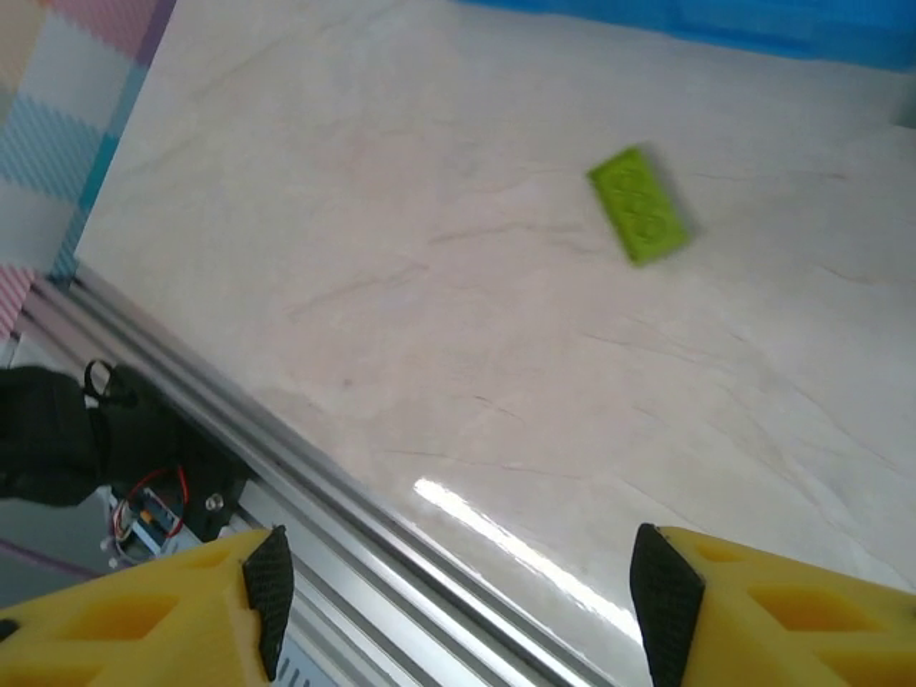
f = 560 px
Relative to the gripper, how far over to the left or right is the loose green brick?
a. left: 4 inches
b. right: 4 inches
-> b
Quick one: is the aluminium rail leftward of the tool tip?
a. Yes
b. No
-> a
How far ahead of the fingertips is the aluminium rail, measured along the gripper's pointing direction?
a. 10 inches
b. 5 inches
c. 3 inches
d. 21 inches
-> a
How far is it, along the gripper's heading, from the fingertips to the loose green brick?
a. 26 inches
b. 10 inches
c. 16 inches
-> b
